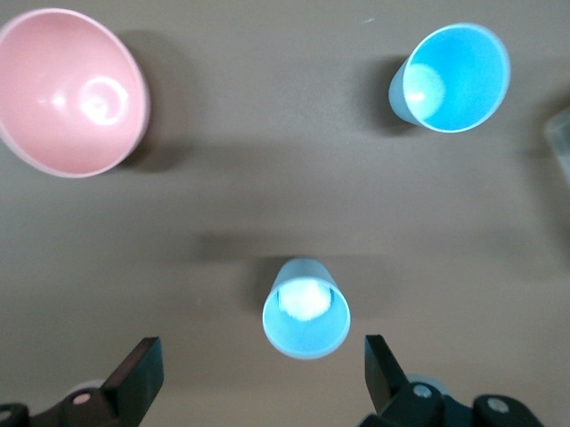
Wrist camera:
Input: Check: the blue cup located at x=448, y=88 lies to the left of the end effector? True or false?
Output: false
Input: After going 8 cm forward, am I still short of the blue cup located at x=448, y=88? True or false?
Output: true
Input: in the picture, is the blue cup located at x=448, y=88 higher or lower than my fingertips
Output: higher
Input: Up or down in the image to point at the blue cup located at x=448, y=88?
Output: up
